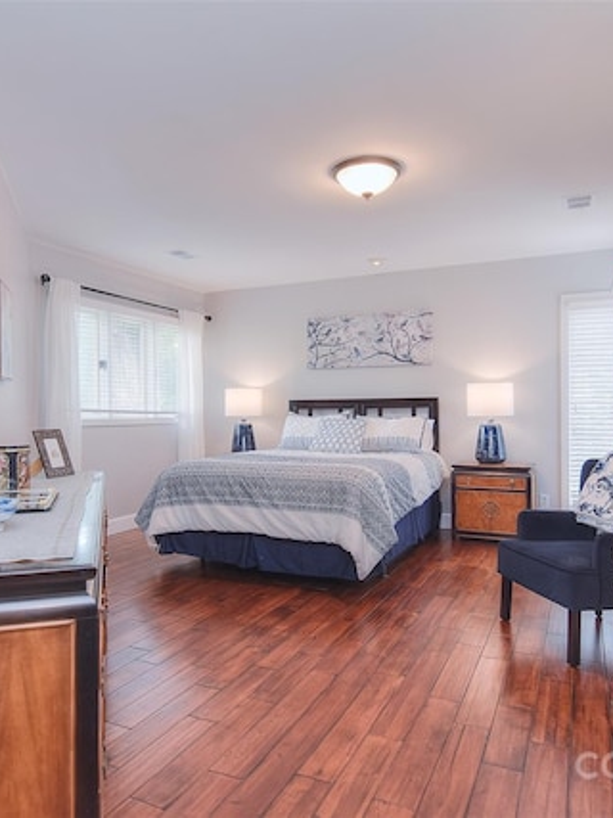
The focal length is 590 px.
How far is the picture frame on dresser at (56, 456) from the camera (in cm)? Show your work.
Endpoints: (45, 429), (61, 477)
Physical size ≈ 24.8 cm
Apparent size = √((61 − 45)² + (477 − 429)²) = 51 px
Depth = focal length × physical size ÷ apparent size = 590 × 24.8 ÷ 51 = 286.9 cm
